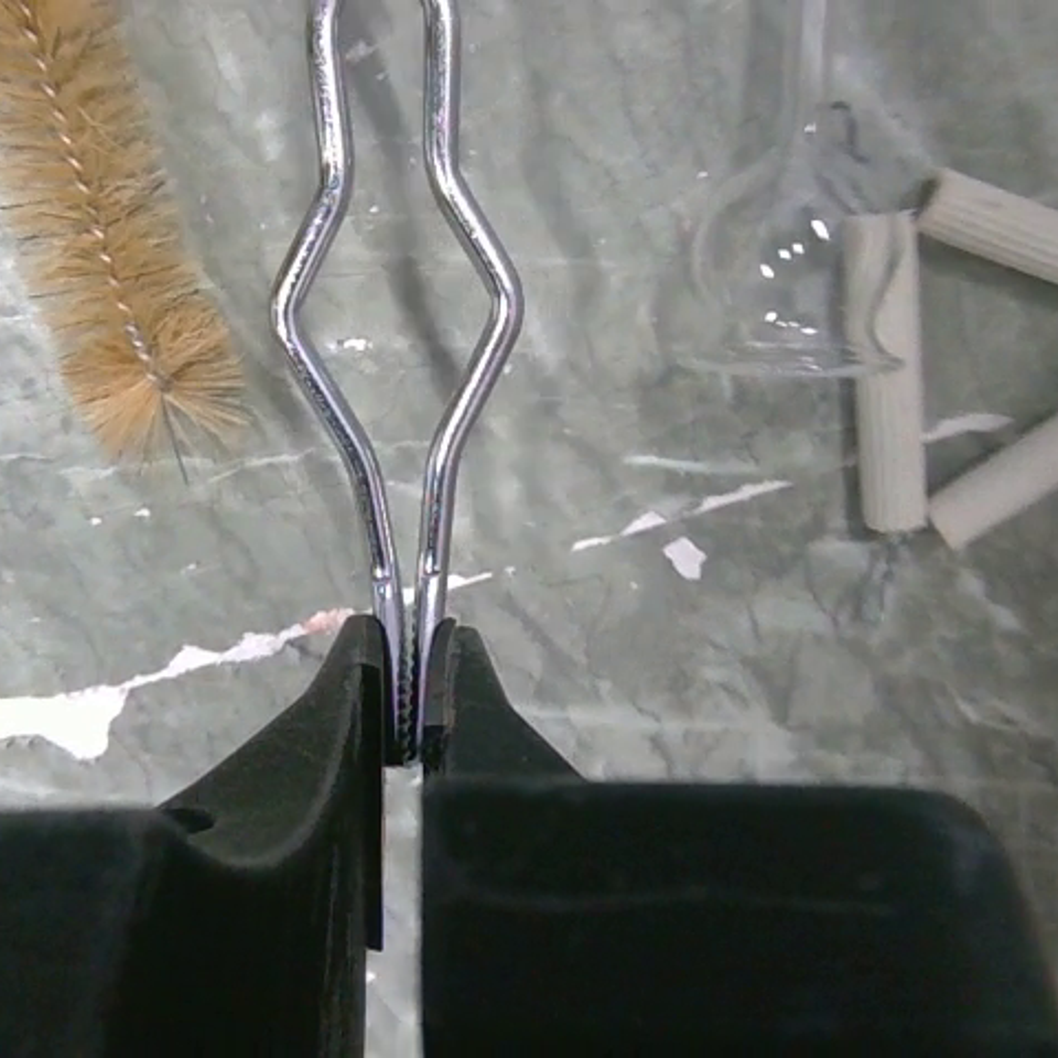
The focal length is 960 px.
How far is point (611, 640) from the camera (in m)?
0.19
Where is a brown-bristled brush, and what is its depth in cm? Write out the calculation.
Location: (36, 49)
Opposite edges: (22, 245), (165, 195)
Apparent span = √((165 − 22)² + (245 − 195)²) = 151 px
Actual span ≈ 2.3 cm
Depth = focal length × actual span / apparent span = 960 × 2.3 / 151 = 14.6 cm
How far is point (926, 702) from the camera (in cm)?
19.3
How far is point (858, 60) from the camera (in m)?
0.15
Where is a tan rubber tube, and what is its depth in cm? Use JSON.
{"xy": [977, 219], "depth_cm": 15.9}
